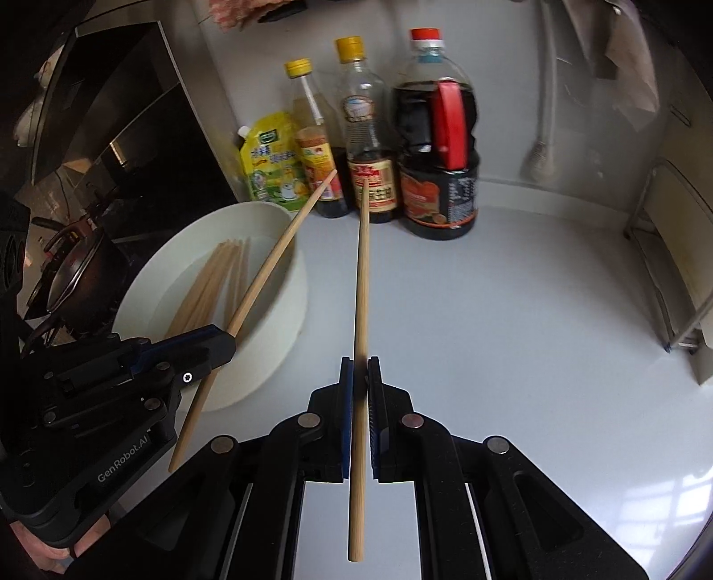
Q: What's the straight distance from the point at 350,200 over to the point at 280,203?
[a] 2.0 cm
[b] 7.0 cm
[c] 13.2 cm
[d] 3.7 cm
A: [c] 13.2 cm
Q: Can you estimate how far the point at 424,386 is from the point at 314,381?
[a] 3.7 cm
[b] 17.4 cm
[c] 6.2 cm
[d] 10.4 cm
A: [d] 10.4 cm
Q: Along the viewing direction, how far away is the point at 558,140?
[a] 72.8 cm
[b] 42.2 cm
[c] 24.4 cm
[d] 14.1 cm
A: [c] 24.4 cm
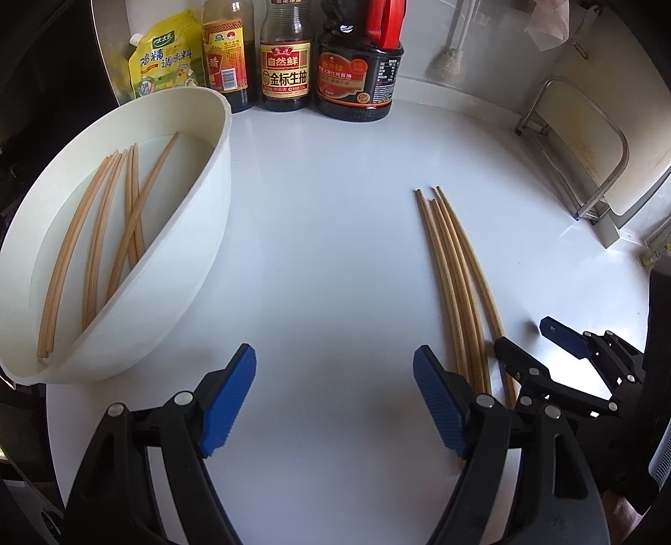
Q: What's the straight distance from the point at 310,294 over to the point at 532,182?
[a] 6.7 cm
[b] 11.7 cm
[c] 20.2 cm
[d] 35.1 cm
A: [d] 35.1 cm
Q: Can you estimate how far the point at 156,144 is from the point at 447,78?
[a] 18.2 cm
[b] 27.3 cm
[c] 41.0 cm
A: [c] 41.0 cm
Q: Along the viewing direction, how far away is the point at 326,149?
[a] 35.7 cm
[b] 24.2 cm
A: [b] 24.2 cm
